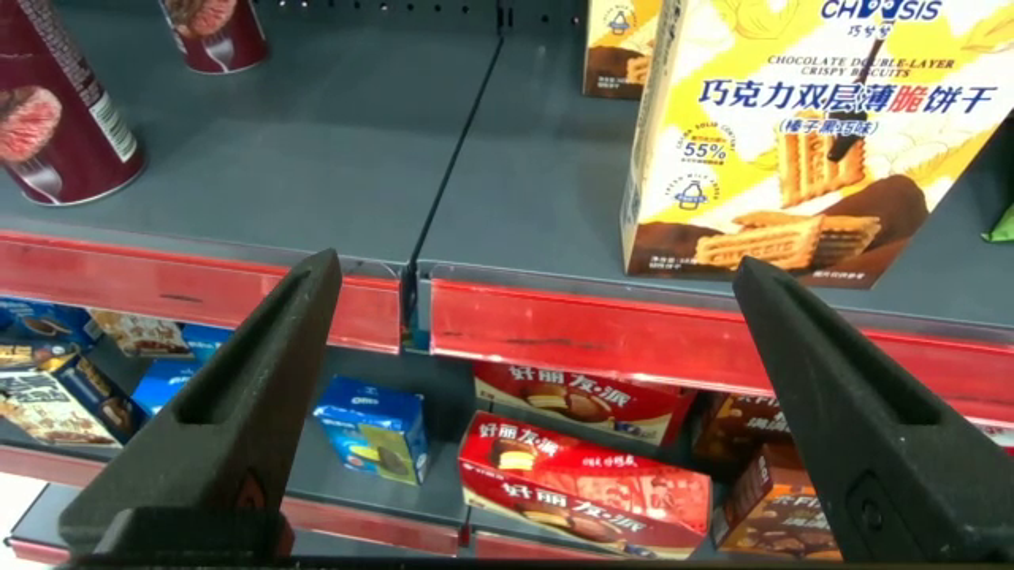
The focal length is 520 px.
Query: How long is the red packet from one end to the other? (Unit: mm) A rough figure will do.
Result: About 243 millimeters.
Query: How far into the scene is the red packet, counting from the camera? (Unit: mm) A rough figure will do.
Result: About 506 millimeters.
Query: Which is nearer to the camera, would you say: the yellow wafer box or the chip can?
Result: The yellow wafer box.
